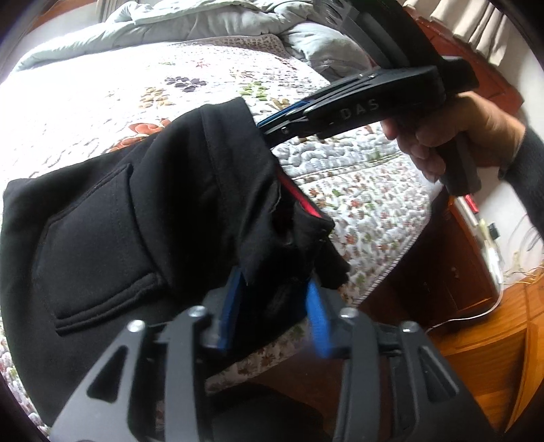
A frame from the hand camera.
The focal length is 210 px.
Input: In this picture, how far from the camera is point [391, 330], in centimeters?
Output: 6.7 centimeters
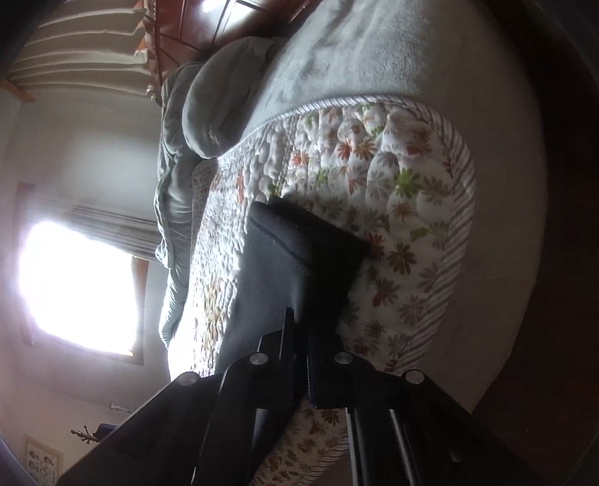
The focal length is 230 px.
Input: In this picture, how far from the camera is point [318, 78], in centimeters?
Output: 18.6 centimeters
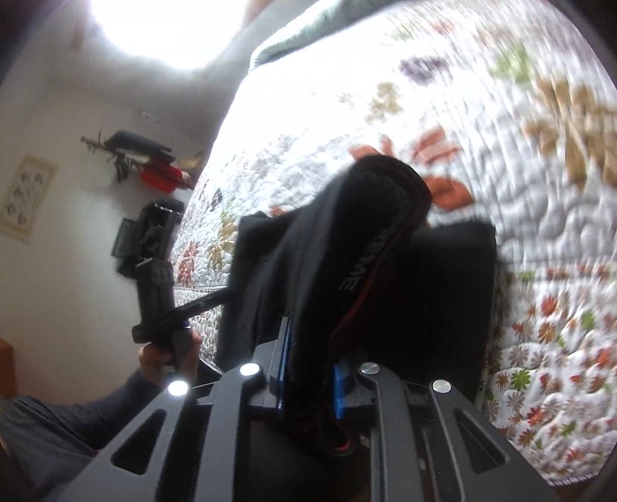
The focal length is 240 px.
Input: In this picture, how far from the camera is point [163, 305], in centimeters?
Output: 28.8 centimeters
